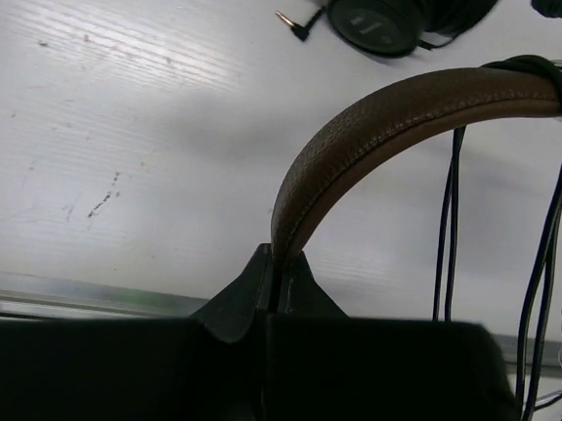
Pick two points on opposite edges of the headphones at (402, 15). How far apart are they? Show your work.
Real span: about 10.3 cm
Opposite edges: (327, 15), (486, 15)
Span in pixels = 486 - 327 = 159 px
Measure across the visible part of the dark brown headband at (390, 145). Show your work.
Real span: about 7.9 cm
Opposite edges: (274, 210), (521, 73)
Span in pixels = sqrt((521 - 274)^2 + (210 - 73)^2) = 282 px
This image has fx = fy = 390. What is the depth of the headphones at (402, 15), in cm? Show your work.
Distance from the camera = focal length * real span / span in pixels = 390 * 10.3 / 159 = 25.3 cm
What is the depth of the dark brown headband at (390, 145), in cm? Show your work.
Distance from the camera = focal length * real span / span in pixels = 390 * 7.9 / 282 = 10.9 cm
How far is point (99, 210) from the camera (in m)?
0.27
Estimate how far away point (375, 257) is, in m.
0.34
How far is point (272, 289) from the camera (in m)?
0.10
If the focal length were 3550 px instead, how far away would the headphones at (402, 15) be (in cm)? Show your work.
Distance from the camera = focal length * real span / span in pixels = 3550 * 10.3 / 159 = 230.0 cm
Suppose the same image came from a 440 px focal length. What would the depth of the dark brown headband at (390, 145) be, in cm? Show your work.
Distance from the camera = focal length * real span / span in pixels = 440 * 7.9 / 282 = 12.3 cm
